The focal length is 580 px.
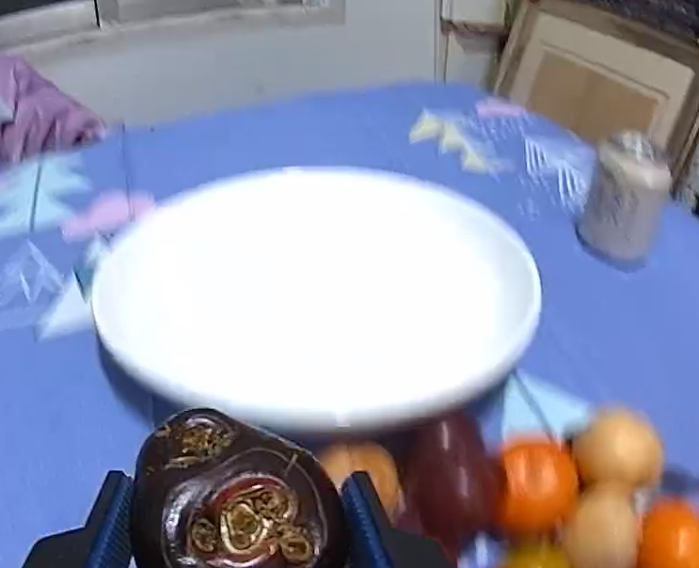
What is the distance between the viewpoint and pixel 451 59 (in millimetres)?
1582

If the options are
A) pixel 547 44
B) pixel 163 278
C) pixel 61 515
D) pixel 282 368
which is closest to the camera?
pixel 61 515

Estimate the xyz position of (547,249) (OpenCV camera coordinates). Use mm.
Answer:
(156, -29, 437)

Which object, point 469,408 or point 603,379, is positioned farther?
point 603,379

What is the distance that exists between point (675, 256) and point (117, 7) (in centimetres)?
133.1

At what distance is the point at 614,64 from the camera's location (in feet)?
4.073

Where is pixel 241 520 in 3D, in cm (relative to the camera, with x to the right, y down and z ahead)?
(-1.9, 4.3, 9.7)

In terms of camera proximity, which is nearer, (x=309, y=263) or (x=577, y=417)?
(x=577, y=417)

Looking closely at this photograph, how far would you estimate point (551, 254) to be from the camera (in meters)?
0.432

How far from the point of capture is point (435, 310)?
1.127ft

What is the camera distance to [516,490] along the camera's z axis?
220 millimetres

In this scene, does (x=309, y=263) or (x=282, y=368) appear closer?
(x=282, y=368)

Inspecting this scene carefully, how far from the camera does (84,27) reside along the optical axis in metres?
1.241

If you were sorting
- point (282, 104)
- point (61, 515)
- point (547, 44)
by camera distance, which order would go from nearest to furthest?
point (61, 515) < point (282, 104) < point (547, 44)

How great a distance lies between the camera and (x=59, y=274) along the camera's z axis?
0.372 metres

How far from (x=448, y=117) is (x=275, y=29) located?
905 mm

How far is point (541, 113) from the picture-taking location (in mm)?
1454

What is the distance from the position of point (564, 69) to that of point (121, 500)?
1.543 meters

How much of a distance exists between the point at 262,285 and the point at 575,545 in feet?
0.789

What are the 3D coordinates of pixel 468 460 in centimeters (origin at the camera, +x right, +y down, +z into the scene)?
(4.6, 6.5, 20.8)

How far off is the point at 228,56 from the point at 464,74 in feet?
2.290

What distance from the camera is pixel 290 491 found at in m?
0.104

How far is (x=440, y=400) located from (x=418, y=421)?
15 mm
